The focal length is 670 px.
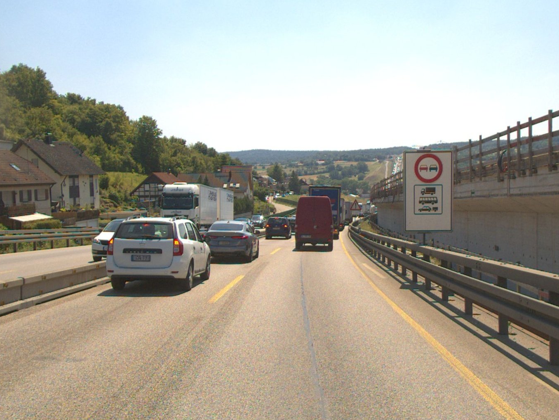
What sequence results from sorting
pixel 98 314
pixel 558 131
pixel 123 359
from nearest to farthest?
pixel 123 359
pixel 98 314
pixel 558 131

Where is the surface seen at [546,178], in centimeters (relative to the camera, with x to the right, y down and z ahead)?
(794, -90, 1949)

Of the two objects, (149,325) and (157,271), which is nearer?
(149,325)

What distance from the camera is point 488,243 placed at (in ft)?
97.1

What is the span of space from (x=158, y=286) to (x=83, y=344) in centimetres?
497

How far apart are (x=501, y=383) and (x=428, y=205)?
10828mm

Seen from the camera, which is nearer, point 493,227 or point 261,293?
point 261,293

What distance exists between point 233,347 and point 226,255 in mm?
14983

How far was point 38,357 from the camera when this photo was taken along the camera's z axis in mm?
7519

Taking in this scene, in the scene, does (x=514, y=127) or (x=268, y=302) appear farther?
(x=514, y=127)

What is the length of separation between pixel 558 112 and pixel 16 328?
14885 mm

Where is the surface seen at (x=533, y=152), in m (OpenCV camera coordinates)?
(7.83, -1.69, 20.17)

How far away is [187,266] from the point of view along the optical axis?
13.9m

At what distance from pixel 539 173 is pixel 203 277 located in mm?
10758

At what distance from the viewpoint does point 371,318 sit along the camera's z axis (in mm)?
10675

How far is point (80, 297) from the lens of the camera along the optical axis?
13.5m

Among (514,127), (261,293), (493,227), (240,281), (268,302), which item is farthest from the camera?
(493,227)

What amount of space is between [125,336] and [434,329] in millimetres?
4377

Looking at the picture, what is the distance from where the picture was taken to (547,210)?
2167cm

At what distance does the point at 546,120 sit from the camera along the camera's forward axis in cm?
1919

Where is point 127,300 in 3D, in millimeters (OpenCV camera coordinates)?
(-2898, 1655, 12843)

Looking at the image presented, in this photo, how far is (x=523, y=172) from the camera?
2143cm

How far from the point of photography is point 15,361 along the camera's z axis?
7344 millimetres
